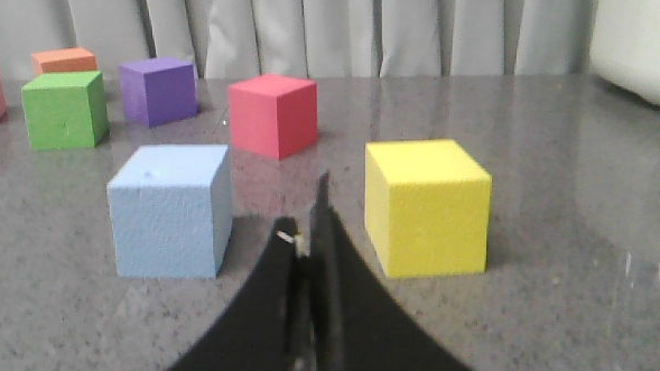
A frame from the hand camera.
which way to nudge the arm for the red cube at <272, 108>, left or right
Left.
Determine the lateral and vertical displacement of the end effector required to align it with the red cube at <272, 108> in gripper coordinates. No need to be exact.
Left 3 centimetres, down 10 centimetres.
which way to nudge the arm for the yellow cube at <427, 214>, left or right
Right.
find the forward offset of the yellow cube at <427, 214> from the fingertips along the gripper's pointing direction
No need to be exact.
18 centimetres.
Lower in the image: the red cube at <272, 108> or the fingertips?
The fingertips.
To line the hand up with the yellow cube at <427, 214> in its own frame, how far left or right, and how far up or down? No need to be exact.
Right 7 centimetres, down 10 centimetres.
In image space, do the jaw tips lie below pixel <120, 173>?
Yes.
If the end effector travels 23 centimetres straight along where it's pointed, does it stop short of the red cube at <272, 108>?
Yes.
